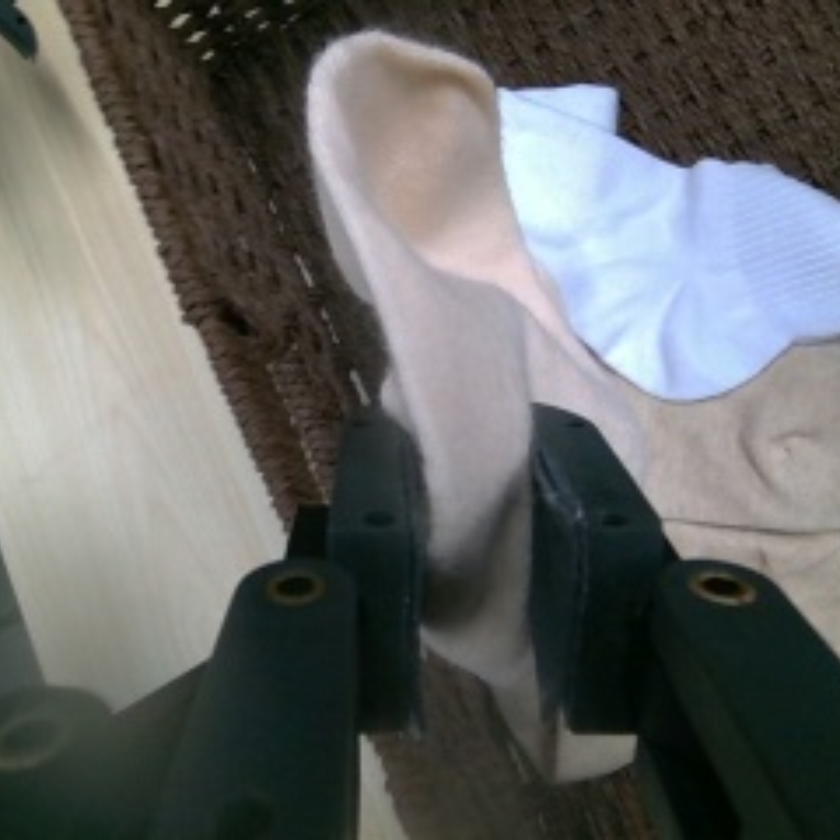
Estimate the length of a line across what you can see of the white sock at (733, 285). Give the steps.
True size: about 8.2 cm
Edge pixels: (682, 396), (784, 177)
Apparent size = sqrt((784 - 682)^2 + (396 - 177)^2) = 242 px
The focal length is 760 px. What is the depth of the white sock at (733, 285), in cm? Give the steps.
Depth = focal length * true size / apparent size = 760 * 8.2 / 242 = 25.8 cm
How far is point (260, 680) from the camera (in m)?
0.06
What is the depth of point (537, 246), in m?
0.28
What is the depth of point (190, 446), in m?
0.31
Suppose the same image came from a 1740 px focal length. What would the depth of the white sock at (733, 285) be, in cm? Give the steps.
Depth = focal length * true size / apparent size = 1740 * 8.2 / 242 = 59.0 cm
